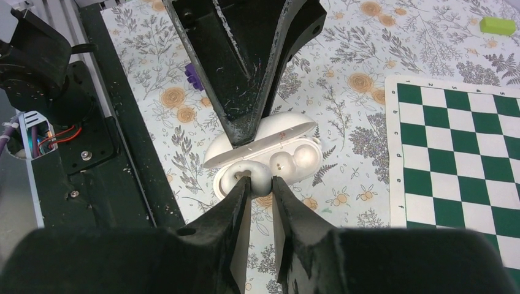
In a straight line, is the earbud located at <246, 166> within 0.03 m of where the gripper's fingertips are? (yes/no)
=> Yes
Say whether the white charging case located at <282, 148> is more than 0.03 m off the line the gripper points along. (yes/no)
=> No
